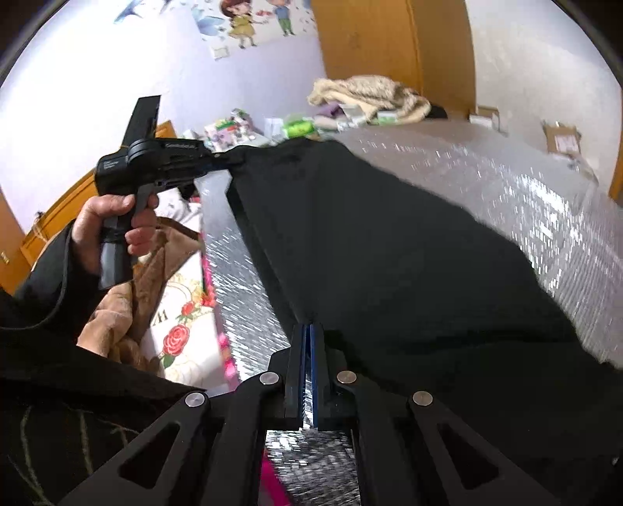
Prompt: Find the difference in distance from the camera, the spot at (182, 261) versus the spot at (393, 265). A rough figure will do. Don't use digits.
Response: sixty centimetres

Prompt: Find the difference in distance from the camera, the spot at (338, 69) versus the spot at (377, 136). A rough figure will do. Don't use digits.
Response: seventy centimetres

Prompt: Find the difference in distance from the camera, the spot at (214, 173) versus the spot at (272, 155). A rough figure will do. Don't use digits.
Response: twelve centimetres

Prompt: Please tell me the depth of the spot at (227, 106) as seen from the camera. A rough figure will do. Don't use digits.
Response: one hundred seventeen centimetres

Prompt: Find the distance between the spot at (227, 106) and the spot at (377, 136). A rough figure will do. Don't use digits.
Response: one hundred twenty-three centimetres

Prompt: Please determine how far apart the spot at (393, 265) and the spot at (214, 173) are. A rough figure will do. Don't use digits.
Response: forty-three centimetres

